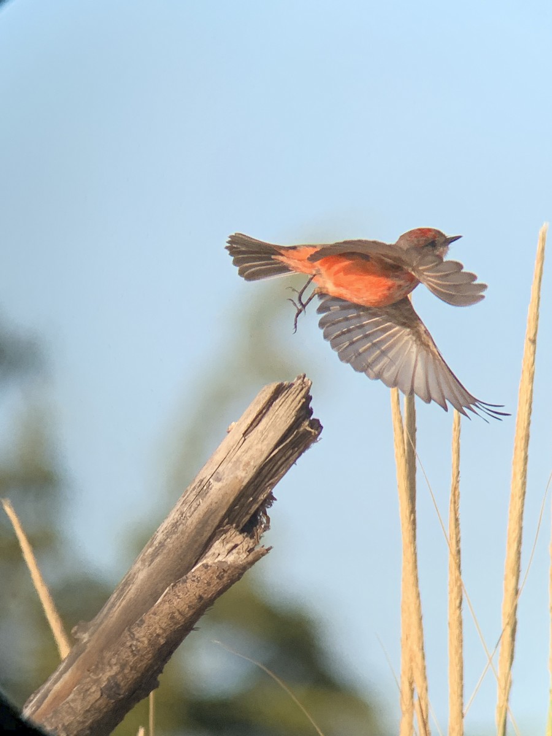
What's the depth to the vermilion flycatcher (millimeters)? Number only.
694

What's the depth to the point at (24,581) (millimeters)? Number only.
747

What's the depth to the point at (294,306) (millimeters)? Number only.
724

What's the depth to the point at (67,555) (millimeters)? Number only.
738

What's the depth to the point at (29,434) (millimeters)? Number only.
757

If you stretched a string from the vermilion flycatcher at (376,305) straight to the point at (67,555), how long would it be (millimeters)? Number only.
238

